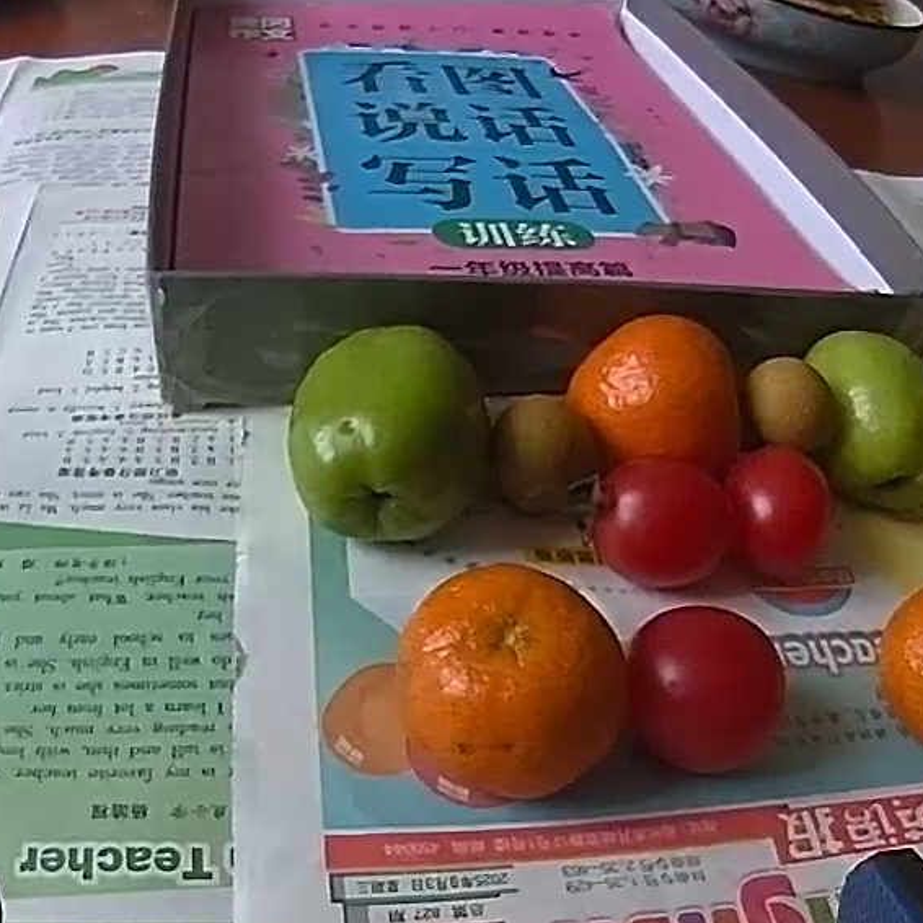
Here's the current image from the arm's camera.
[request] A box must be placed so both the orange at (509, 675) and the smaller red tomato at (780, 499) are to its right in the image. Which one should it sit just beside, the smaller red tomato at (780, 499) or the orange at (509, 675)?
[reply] the orange
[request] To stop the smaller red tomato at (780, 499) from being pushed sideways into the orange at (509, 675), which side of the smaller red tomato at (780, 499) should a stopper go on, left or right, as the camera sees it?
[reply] left
